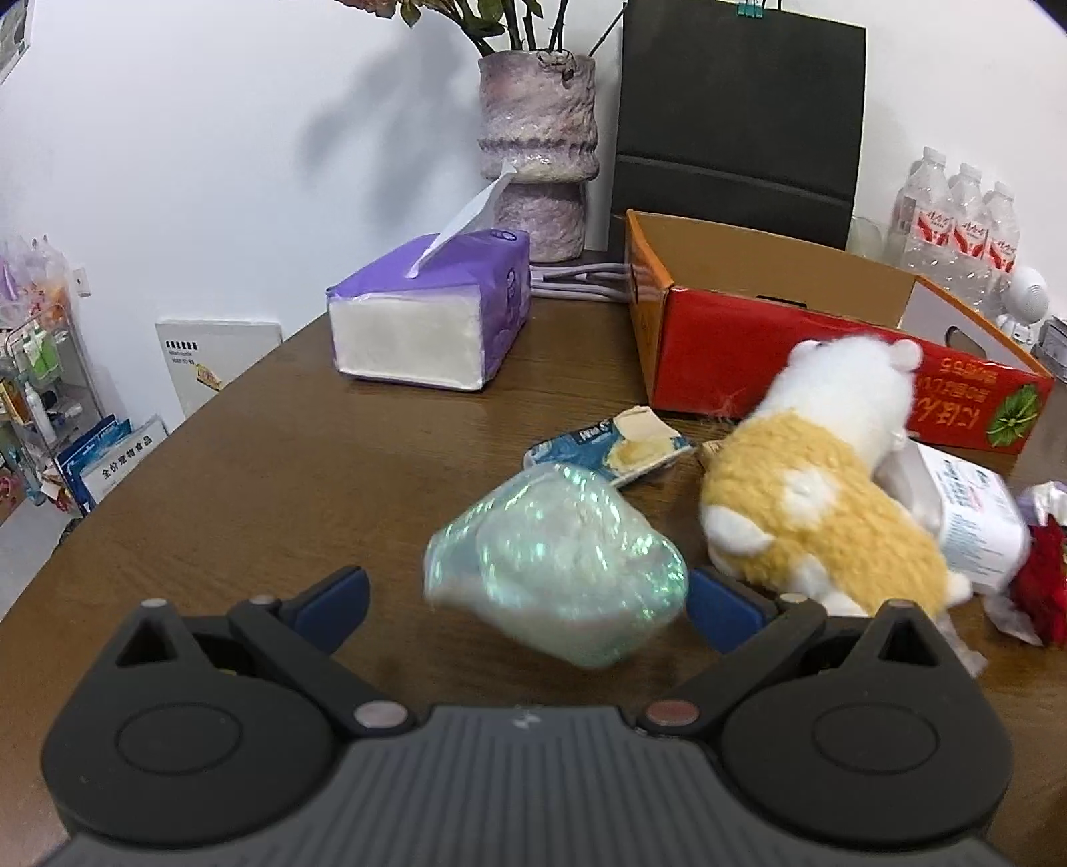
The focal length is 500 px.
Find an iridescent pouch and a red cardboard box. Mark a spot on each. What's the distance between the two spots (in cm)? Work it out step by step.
Iridescent pouch: pixel (550, 558), depth ≈ 12.5 cm
Red cardboard box: pixel (724, 299), depth ≈ 22.5 cm
Difference in the image plane ≈ 13.6 cm
Depth difference = 22.5 − 12.5 = 10.0 cm
Distance = √(difference in the image plane² + depth difference²) = √(13.6² + 10.0²) = 16.9 cm
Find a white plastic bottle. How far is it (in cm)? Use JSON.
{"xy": [920, 233], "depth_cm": 41.6}
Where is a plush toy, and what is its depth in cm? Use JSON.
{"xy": [794, 516], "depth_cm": 14.1}
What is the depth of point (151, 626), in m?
0.07
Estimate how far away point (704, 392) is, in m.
0.26
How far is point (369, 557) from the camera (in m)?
0.20
